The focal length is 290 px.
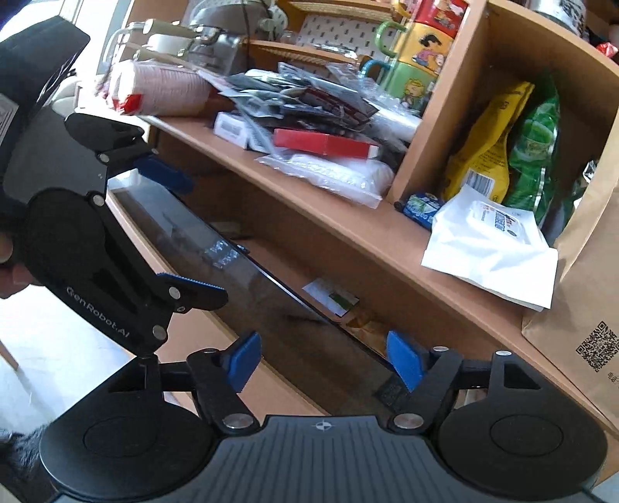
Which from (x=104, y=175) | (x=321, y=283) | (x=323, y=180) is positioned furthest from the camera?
(x=321, y=283)

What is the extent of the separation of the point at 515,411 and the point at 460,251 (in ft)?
0.49

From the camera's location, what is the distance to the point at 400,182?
0.31 metres

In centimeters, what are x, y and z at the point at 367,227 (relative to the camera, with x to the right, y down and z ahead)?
(3.8, -3.3, 23.6)

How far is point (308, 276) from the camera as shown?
1.627 ft

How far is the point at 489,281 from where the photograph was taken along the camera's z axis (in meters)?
0.17

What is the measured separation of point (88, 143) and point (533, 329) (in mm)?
333

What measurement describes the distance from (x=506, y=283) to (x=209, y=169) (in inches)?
20.01

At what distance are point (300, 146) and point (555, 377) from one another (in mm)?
294

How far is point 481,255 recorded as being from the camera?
17.9cm

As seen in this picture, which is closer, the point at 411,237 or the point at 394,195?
the point at 411,237

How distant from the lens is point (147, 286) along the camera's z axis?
4.59 inches

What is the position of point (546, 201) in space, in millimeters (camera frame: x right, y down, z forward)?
(306, -91, 298)

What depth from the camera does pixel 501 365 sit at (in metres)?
0.07

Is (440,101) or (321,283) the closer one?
(440,101)

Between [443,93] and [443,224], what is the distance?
17.1 cm

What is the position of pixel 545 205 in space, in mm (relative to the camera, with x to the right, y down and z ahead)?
(306, -85, 300)

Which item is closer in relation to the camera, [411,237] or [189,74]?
[411,237]

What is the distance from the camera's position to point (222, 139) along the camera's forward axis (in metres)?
0.31

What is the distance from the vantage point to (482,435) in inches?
1.80

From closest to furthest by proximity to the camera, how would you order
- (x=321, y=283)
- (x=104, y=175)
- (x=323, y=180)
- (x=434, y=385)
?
1. (x=434, y=385)
2. (x=104, y=175)
3. (x=323, y=180)
4. (x=321, y=283)

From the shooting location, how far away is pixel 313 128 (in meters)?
0.26

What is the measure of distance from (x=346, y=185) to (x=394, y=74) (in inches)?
10.16
